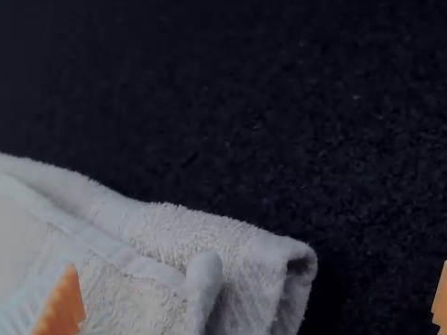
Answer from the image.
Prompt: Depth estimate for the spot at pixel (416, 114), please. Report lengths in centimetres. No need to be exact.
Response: 15 centimetres

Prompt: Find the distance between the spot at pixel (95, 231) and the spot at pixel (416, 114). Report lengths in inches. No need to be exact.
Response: 5 inches

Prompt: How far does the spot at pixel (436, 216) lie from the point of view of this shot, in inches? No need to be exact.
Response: 5 inches

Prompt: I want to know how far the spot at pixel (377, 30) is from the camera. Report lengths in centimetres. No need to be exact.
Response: 18 centimetres

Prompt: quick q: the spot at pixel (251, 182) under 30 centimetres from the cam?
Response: Yes

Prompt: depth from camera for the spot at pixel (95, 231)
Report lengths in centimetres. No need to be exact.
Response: 19 centimetres

